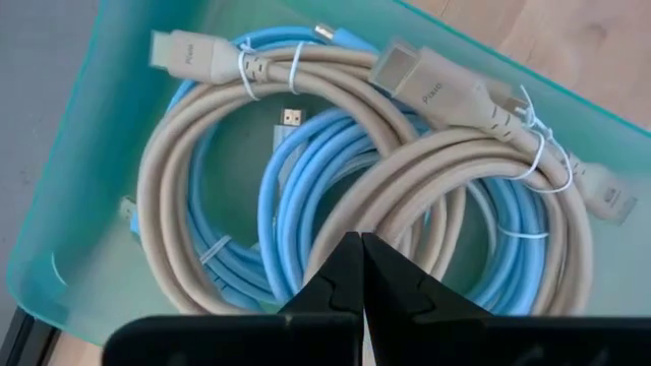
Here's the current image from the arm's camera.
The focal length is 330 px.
<question>depth of pixel (511, 174)
A rough figure will do. Use a full sentence.</question>
<answer>Judging by eye, pixel (511, 174) is 13 centimetres from the camera.</answer>
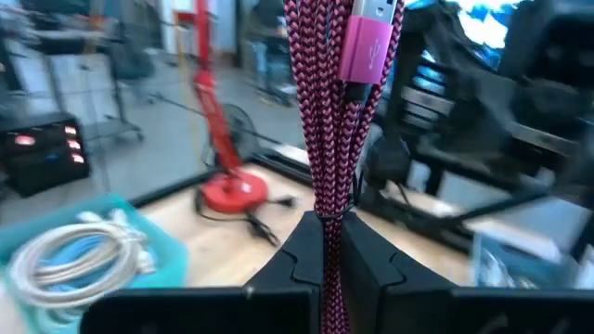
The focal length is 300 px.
<question>depth of pixel (96, 41)
A rough figure will do. Use a full sentence.</question>
<answer>Judging by eye, pixel (96, 41) is 253 centimetres from the camera.</answer>
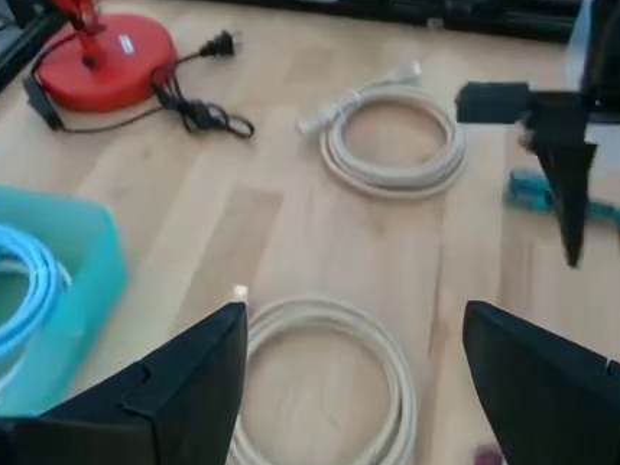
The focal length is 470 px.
<question>depth of the cream coil seen at (328, 390)
A rough figure will do. Use a full sentence.</question>
<answer>Judging by eye, the cream coil seen at (328, 390) is 32 centimetres from the camera.</answer>
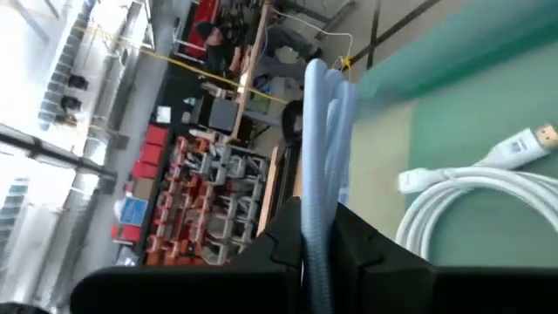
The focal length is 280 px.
<question>depth of pixel (125, 174)
A rough figure will do. Use a full sentence.</question>
<answer>Judging by eye, pixel (125, 174) is 412 centimetres from the camera.</answer>
